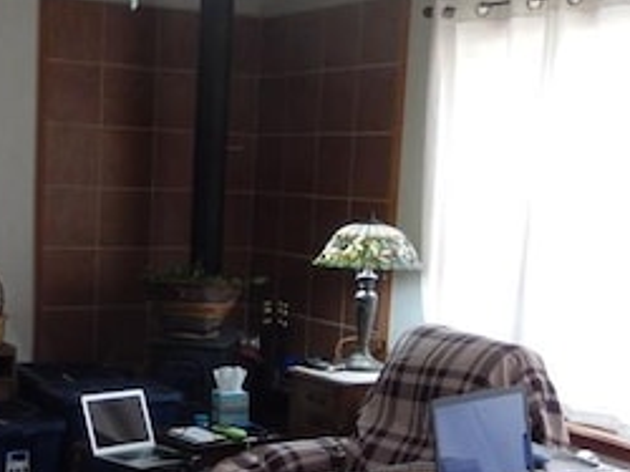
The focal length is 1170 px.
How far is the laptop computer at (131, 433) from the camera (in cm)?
407.6
